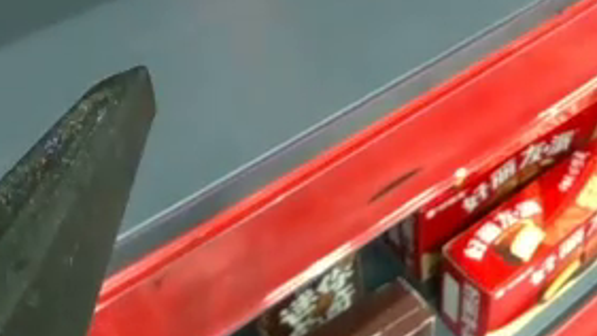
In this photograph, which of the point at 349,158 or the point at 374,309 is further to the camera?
the point at 374,309

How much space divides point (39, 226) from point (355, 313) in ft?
1.42

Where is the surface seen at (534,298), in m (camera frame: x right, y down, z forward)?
(0.205, 0.115, 0.607)

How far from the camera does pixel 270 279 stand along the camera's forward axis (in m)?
0.26

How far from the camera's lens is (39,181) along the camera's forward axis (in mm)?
99

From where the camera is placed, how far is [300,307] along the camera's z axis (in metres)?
0.57

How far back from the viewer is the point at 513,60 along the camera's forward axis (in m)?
0.28

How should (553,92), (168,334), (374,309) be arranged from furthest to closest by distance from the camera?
(374,309), (553,92), (168,334)

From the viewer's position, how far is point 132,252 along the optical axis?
0.23 meters

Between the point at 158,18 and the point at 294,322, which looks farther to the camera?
the point at 294,322

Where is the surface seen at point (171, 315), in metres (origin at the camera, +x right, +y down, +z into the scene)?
(-0.042, 0.049, 0.243)

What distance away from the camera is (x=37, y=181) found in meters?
0.10

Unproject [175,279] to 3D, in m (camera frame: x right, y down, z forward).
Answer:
(-0.041, 0.037, 0.240)

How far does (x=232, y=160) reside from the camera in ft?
0.83

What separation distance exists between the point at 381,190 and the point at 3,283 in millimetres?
196

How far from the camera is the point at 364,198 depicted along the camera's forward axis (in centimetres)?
26.7

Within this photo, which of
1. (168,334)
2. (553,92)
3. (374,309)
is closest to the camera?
(168,334)

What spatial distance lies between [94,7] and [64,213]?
0.25 m

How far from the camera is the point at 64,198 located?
0.320ft

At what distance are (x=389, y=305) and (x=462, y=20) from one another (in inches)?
10.61

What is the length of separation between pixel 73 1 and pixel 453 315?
0.43 meters

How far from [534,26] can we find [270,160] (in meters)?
0.13
